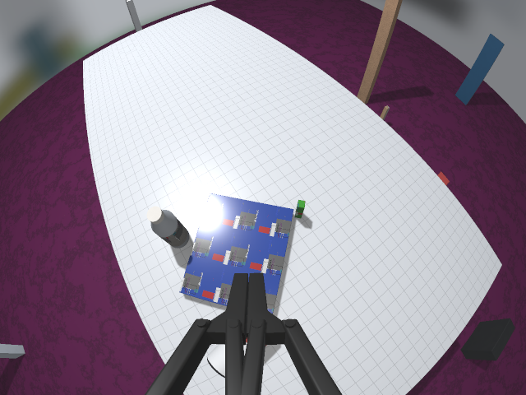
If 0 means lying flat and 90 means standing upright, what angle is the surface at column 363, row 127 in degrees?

0°.

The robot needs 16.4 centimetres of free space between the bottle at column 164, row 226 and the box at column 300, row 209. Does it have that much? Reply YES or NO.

YES.

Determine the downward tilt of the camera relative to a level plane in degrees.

63°.

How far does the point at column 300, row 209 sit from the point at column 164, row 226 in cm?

27.1 centimetres.

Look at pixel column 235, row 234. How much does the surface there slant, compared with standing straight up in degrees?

90°.

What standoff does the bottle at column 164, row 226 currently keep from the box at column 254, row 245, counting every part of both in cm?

2.2 centimetres.

